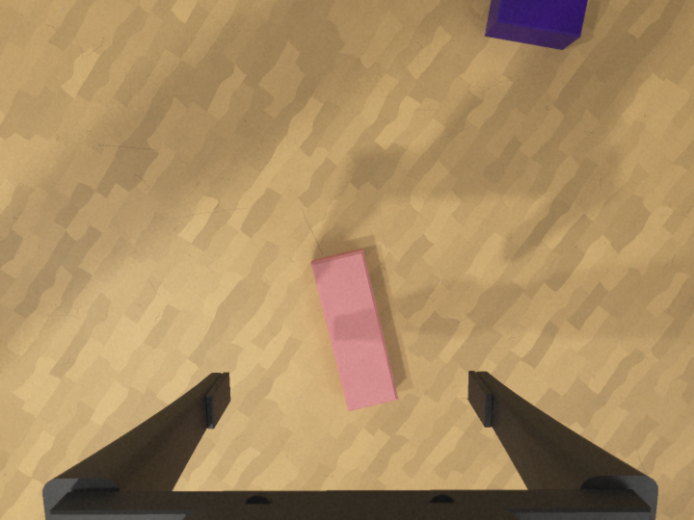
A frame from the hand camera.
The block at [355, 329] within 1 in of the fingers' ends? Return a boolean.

False

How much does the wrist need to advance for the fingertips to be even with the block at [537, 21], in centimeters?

Roughly 6.3 cm

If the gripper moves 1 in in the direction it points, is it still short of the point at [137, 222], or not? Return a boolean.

True

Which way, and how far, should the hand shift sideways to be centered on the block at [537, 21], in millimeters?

Right: 89 mm

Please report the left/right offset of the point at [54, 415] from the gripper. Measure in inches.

Left: 6.4 in

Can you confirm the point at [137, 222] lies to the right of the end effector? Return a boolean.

False

